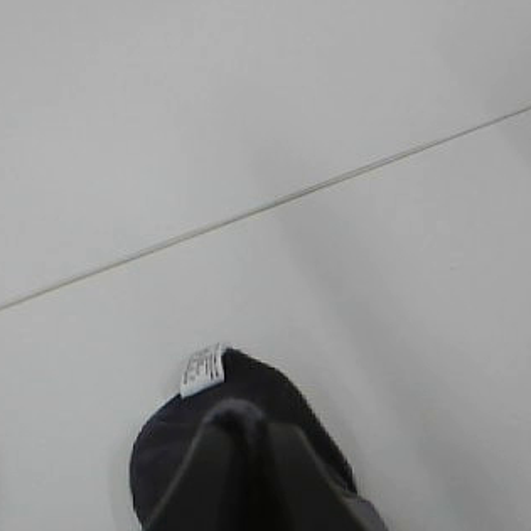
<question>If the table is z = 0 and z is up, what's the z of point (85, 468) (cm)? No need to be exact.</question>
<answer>0 centimetres</answer>
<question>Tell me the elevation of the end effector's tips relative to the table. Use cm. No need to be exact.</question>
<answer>31 centimetres</answer>
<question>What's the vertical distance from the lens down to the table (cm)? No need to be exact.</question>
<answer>43 centimetres</answer>
